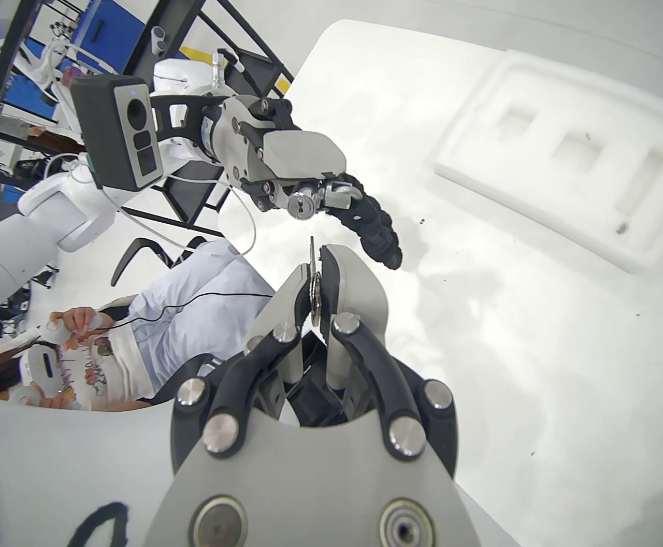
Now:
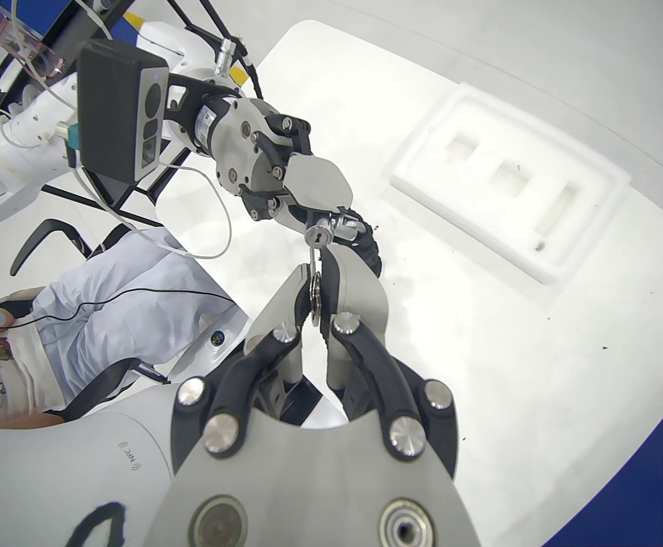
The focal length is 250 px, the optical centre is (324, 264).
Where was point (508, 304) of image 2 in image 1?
[586, 299]
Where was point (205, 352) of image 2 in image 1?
hidden
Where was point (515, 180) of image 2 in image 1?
[585, 151]
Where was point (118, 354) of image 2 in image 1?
[195, 350]
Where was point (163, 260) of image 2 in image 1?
[228, 266]
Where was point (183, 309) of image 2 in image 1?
[246, 310]
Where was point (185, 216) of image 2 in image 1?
[242, 226]
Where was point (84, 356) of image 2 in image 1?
[169, 351]
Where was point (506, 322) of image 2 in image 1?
[584, 320]
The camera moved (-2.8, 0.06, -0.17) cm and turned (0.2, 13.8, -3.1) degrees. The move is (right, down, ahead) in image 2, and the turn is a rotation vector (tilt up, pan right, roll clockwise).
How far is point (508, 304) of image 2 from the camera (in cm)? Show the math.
Same point in image 1: (586, 299)
Lens distortion: too large to triangulate
Depth by eye: about 38.9 cm
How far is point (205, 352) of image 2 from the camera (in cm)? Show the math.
Same point in image 1: hidden, so can't triangulate
Depth by eye: about 78.1 cm
